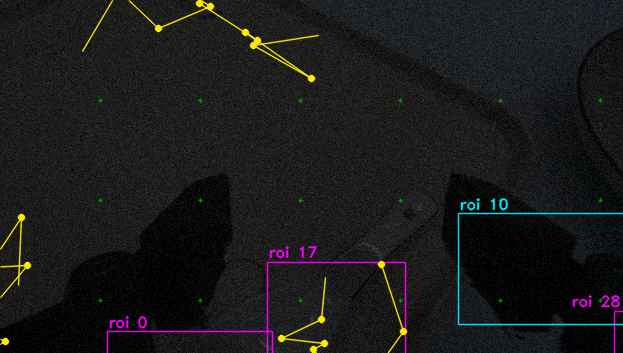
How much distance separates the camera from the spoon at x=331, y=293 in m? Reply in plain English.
In camera coordinates, the spoon at x=331, y=293 has a depth of 0.144m.
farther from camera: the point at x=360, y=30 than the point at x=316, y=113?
Yes.
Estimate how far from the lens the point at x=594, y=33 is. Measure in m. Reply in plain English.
The distance from the camera to the point at x=594, y=33 is 0.239m.
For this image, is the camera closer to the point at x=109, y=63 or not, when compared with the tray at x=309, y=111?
No.
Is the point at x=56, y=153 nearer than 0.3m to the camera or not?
Yes.
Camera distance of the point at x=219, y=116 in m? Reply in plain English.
The point at x=219, y=116 sits 0.207m from the camera.
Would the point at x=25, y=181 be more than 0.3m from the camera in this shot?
No.
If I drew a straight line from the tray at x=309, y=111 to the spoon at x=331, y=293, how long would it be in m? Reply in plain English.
The spoon at x=331, y=293 lies at a distance from the tray at x=309, y=111 of about 0.114m.
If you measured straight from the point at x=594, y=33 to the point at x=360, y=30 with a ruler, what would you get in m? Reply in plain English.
The point at x=360, y=30 lies at a distance from the point at x=594, y=33 of about 0.175m.
